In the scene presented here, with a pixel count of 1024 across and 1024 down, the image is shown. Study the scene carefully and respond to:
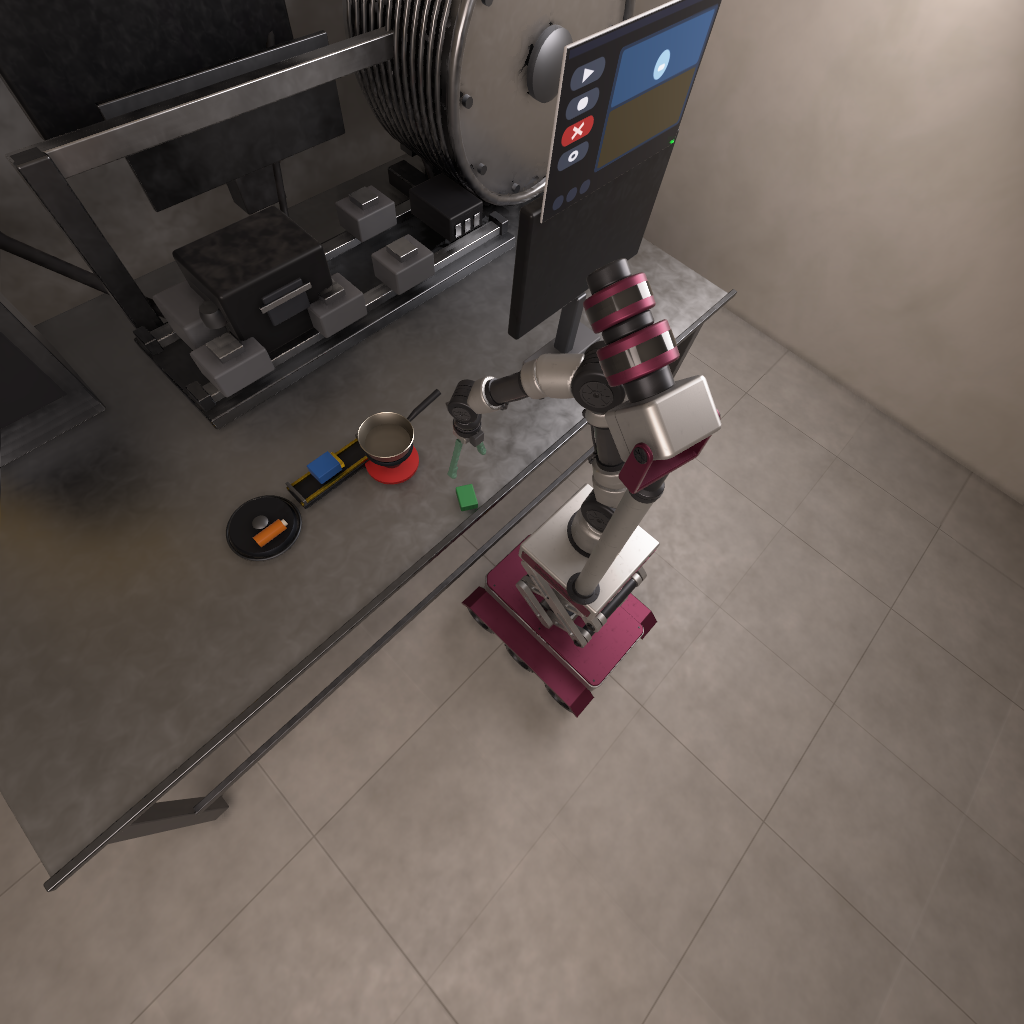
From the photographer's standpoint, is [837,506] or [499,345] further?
[837,506]

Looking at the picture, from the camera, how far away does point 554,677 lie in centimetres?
195.0

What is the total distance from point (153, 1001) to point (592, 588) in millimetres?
1927

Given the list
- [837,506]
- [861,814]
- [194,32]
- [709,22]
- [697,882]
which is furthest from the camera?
[837,506]

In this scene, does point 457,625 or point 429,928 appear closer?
point 429,928

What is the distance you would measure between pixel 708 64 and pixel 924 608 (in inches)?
112.26

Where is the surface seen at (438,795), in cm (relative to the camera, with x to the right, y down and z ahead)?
(-27.8, 107.1, 192.1)

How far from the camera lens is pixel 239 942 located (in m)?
1.685

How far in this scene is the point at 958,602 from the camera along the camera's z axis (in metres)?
2.466

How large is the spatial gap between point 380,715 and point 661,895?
1.226 metres

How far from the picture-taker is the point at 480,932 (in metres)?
1.750

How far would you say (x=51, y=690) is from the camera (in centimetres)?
127.4

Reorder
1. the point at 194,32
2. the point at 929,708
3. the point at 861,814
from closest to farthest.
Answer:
the point at 194,32
the point at 861,814
the point at 929,708

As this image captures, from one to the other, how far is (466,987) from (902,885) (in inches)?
64.94

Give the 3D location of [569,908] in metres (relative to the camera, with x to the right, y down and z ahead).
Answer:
(0.204, 1.405, 1.801)

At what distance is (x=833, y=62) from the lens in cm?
218.5

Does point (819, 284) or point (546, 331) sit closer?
point (546, 331)

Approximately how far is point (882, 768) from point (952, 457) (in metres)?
1.828

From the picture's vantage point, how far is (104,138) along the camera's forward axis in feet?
4.373

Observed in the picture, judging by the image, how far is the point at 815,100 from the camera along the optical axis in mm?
2306

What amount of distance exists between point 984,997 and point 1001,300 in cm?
276.1

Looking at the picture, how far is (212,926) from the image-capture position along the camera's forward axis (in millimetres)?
1697

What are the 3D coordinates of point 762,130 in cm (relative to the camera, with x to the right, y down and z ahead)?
(124.1, -189.0, 251.8)
